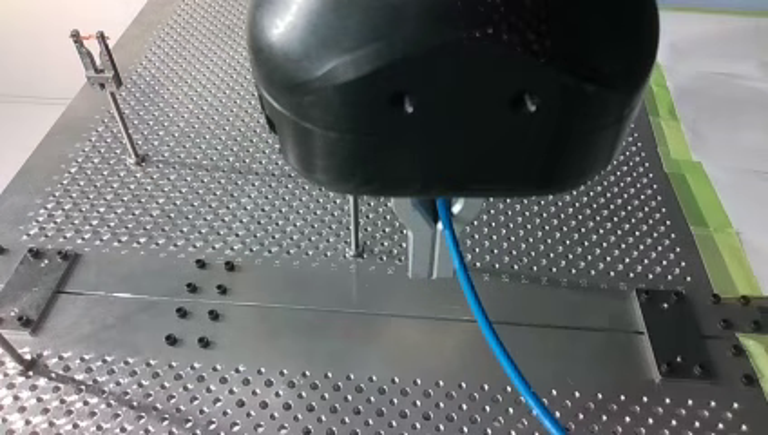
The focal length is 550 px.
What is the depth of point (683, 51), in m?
0.910
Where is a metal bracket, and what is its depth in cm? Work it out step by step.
Position in the image: (40, 270)
Endpoints: (7, 328), (52, 250)
Size in pixels = sqrt((52 - 7)^2 + (328 - 250)^2) = 90 px
Actual size ≈ 9.2 cm
Distance from the camera = focal length * actual size / size in pixels = 550 * 9.2 / 90 = 56.2 cm
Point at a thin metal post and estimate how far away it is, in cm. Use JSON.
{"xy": [136, 158], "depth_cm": 67.4}
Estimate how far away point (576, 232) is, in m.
0.623
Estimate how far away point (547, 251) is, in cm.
60.4
